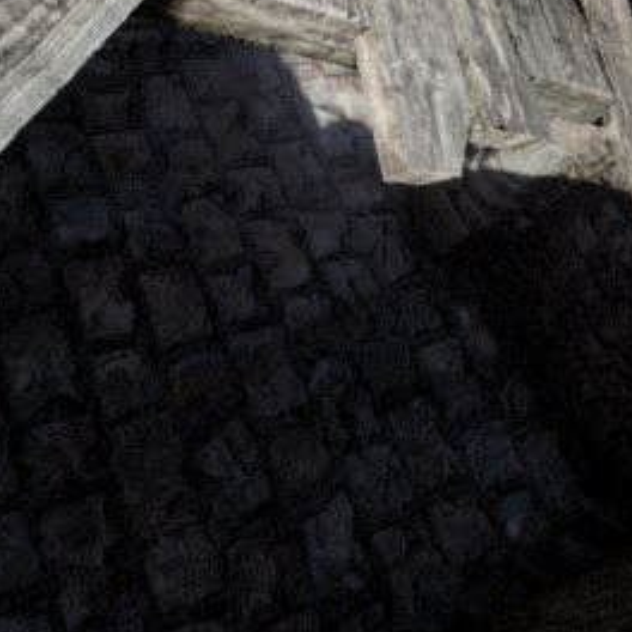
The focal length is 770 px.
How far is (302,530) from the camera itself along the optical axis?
8546 millimetres

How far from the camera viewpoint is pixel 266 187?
10.3 m

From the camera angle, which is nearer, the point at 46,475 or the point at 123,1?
the point at 123,1

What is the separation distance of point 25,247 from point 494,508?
6253 millimetres

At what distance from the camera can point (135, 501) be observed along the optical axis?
7873 mm

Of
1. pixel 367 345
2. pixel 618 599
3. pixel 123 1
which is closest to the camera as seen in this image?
pixel 123 1

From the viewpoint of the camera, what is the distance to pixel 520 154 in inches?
376

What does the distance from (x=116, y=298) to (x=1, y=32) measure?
7.05 metres

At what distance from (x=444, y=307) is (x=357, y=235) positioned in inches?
59.8

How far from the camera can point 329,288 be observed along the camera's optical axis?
32.9 feet

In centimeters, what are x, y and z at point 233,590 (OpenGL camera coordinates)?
(-85, -260, -797)

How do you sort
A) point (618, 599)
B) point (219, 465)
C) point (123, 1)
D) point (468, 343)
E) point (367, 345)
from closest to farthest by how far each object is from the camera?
point (123, 1) < point (618, 599) < point (219, 465) < point (367, 345) < point (468, 343)

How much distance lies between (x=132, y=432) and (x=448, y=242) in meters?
5.00

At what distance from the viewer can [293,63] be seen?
1162cm

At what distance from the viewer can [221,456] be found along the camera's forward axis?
27.8ft

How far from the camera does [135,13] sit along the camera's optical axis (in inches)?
98.9

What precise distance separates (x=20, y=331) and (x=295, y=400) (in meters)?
3.18

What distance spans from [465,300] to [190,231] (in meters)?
4.03

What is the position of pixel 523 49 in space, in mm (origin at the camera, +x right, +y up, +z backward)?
(1103, 1446, -4027)

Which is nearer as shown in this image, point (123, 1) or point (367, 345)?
point (123, 1)

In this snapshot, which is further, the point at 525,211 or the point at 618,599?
the point at 525,211

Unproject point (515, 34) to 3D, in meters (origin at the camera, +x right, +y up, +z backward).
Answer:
(1.07, 1.52, -4.02)

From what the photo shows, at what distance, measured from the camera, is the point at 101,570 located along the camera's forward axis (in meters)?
7.49
